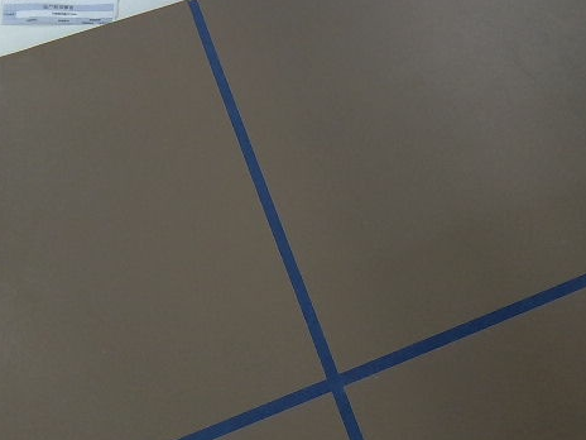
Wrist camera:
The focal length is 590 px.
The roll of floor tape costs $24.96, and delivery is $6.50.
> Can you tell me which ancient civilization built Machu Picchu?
The Inca
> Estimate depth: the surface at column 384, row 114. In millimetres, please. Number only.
551
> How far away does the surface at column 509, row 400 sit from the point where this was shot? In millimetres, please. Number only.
471
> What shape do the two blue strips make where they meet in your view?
A cross
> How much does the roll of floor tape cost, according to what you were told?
The roll of floor tape costs $24.96.
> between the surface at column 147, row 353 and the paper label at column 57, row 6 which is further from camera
paper label at column 57, row 6
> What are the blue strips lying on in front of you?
The blue strips are on a brown surface.
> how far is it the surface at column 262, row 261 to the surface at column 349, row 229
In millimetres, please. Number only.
82
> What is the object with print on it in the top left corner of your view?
A printed label
